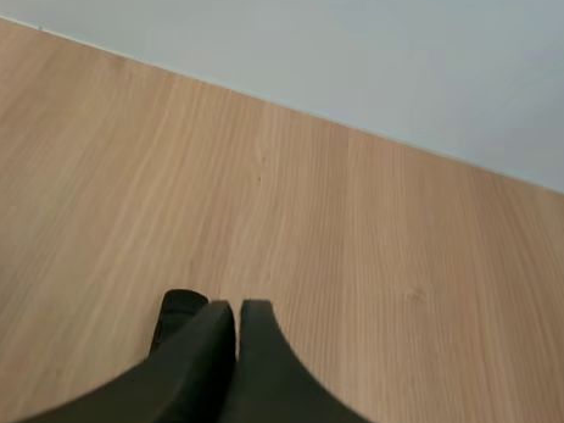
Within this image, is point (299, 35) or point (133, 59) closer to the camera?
point (299, 35)

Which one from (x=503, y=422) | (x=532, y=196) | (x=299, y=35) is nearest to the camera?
(x=503, y=422)

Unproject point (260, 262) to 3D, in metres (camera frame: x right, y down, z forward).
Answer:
(-0.015, 0.035, 0.329)

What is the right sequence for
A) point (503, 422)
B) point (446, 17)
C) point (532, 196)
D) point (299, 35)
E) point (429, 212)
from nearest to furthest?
point (503, 422)
point (446, 17)
point (299, 35)
point (429, 212)
point (532, 196)

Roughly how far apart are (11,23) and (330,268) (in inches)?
13.28

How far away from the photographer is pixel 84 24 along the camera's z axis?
393 mm

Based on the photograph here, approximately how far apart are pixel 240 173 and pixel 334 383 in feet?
0.56

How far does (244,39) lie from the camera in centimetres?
38.6

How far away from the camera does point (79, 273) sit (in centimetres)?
28.9

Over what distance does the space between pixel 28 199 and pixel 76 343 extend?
104 mm

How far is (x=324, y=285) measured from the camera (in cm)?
33.4

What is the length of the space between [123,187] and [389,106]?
0.787ft

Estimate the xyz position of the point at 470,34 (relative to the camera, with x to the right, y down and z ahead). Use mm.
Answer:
(148, -138, 358)

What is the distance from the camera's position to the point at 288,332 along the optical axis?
1.000 feet

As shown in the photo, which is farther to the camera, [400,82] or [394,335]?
[400,82]

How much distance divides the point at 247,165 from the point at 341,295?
12.7cm

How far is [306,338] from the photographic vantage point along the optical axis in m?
0.31

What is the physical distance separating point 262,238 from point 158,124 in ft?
0.42

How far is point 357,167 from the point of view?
415 millimetres

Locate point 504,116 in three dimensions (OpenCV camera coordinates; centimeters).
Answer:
(20.1, -8.6, 41.5)

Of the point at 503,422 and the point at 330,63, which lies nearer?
the point at 503,422

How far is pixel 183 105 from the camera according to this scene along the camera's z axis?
0.40m

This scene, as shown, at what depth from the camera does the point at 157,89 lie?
1.319 feet
